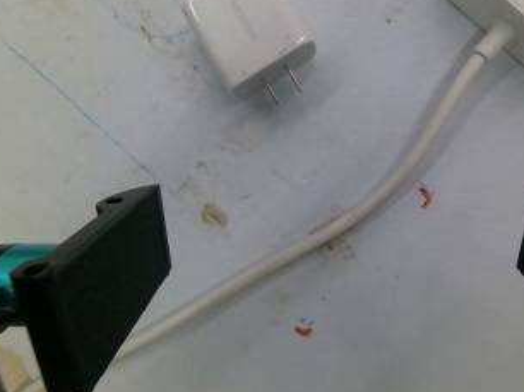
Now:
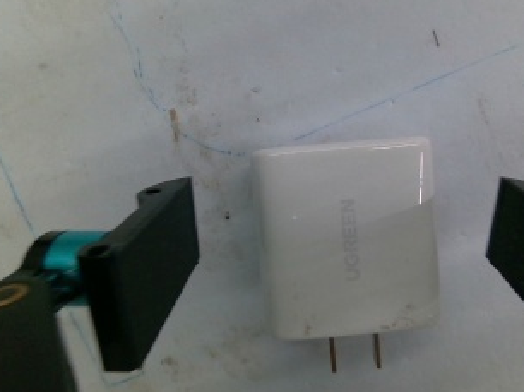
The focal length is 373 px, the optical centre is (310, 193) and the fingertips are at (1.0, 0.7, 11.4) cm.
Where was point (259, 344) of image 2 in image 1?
[244, 130]
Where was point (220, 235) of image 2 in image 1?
[196, 79]
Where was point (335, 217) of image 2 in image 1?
[231, 11]
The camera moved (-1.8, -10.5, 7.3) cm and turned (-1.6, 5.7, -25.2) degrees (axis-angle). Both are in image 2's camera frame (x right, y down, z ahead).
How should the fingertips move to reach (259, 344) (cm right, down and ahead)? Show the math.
Match in image 1: (244, 130)
Lens distortion: small
Without the rotation = (244, 130) rotated by (1.6, -5.7, 25.2) degrees = (242, 87)
Shift in y = 87 - 344 = -257 px
Pixels from centre = 87 - 193 = -106 px
Depth = (focal length * move down - pixels from centre * move ahead) / shift = (373 * (-10.5) - (-106) * 7.3) / (-257) = (-3916.5 - (-773.8)) / (-257) = -3142.7 / (-257) = 12.2 cm
Right of the camera = (x - centre x) * depth / focal length = (259 - 310) * 12.2 / 373 = -1.7 cm
Down from the camera = (y - centre y) * depth / focal length = (344 - 193) * 12.2 / 373 = 4.9 cm
Offset = (right, down, depth) - fingertips = (-1.7, 4.9, 12.2) - (1.0, 0.7, 11.4) = (-2.7, 4.2, 0.8) cm
Between the fingers? no
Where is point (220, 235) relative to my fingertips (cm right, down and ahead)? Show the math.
Match in image 1: (196, 79)
Lens distortion: small
Without the rotation = (196, 79) rotated by (1.6, -5.7, 25.2) degrees = (219, 17)
Shift in y = 17 - 235 = -218 px
Pixels from centre = 17 - 193 = -176 px
Depth = (focal length * move down - pixels from centre * move ahead) / shift = (373 * (-10.5) - (-176) * 7.3) / (-218) = (-3916.5 - (-1284.8)) / (-218) = -2631.7 / (-218) = 12.1 cm
Right of the camera = (x - centre x) * depth / focal length = (220 - 310) * 12.1 / 373 = -2.9 cm
Down from the camera = (y - centre y) * depth / focal length = (235 - 193) * 12.1 / 373 = 1.4 cm
Offset = (right, down, depth) - fingertips = (-2.9, 1.4, 12.1) - (1.0, 0.7, 11.4) = (-3.9, 0.7, 0.7) cm
Between the fingers? maybe
